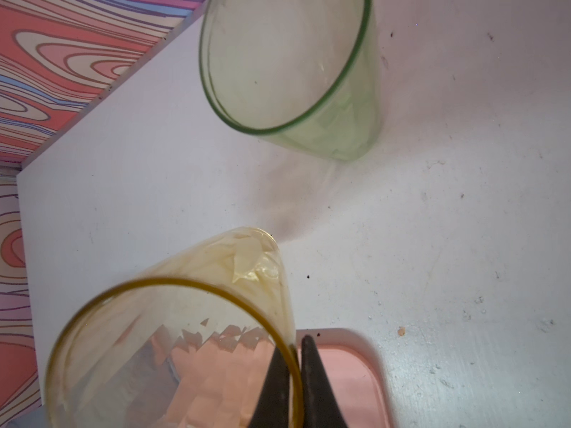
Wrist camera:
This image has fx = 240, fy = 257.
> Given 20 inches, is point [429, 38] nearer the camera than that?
yep
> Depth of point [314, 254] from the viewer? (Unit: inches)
approx. 9.7 inches
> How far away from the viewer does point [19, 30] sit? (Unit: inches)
approx. 13.3 inches
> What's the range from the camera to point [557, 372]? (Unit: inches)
approx. 6.3 inches
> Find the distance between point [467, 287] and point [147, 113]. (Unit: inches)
approx. 17.6 inches
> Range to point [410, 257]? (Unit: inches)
approx. 8.0 inches
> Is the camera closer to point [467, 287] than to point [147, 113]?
yep
